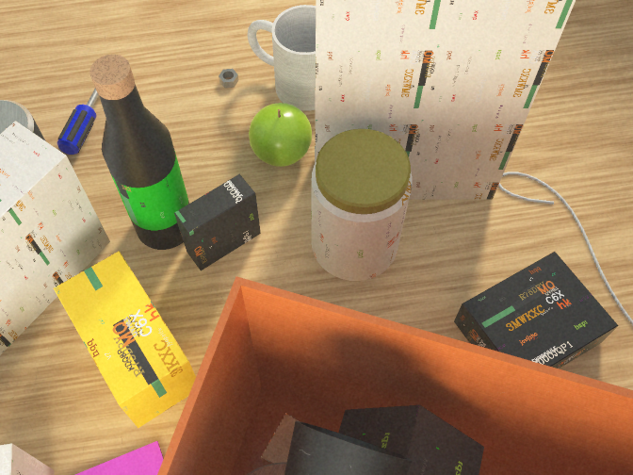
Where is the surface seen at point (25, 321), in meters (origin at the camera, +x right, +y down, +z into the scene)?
(-0.274, 0.080, 0.671)

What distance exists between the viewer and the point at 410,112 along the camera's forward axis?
2.054 ft

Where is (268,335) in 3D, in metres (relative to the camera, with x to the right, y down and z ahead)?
(-0.035, 0.072, 0.526)

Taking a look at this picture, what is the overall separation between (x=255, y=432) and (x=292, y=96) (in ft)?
1.18

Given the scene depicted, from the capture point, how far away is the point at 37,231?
61.2 centimetres

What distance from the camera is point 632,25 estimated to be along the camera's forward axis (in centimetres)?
86.7

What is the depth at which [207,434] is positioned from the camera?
48.1 centimetres

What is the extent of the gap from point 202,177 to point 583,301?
0.39m

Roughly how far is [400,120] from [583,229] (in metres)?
0.23

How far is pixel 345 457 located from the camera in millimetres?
405

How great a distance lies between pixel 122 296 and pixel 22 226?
10.1cm

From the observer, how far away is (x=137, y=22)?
0.87 m

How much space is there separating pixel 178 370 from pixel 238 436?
0.08 metres

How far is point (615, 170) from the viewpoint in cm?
76.9

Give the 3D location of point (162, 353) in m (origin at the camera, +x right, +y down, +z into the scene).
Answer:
(-0.126, 0.096, 0.589)

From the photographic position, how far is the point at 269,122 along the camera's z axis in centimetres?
72.3

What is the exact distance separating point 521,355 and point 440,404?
0.394 feet

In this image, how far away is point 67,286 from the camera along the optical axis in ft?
2.03
